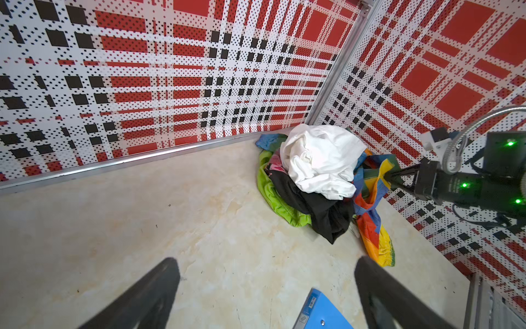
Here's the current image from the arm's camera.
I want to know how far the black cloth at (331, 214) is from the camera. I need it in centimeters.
Somewhere near 46.0 centimetres.

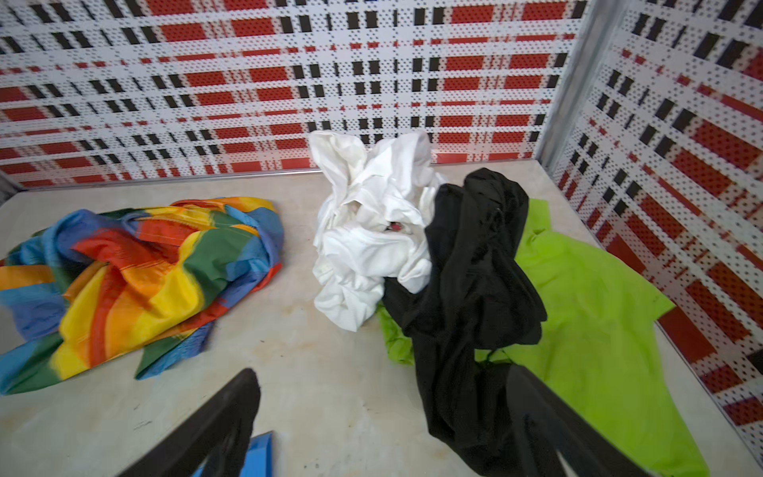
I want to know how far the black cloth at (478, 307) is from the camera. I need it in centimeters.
Somewhere near 29.0 centimetres.

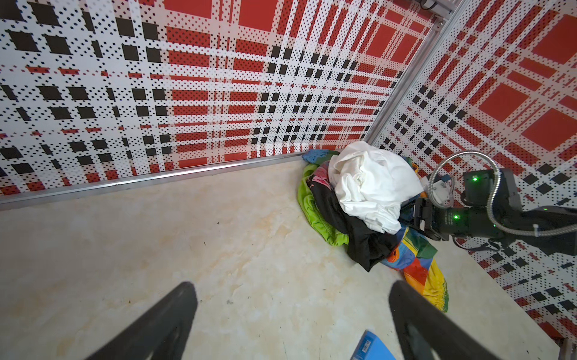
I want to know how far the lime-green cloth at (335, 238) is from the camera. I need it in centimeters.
Somewhere near 46.7 centimetres.

